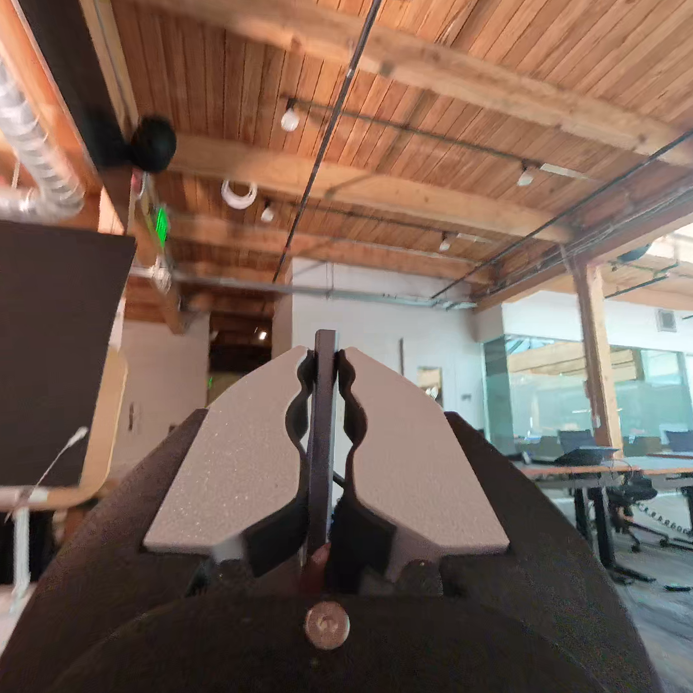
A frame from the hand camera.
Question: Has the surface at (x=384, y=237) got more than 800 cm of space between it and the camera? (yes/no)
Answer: No

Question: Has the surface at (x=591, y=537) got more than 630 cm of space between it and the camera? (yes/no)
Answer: No

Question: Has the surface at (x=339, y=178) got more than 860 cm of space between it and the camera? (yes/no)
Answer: No

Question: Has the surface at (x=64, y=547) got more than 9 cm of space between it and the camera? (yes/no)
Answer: No

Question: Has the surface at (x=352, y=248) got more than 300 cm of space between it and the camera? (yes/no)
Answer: Yes

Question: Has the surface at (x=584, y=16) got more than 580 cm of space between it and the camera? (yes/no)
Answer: No

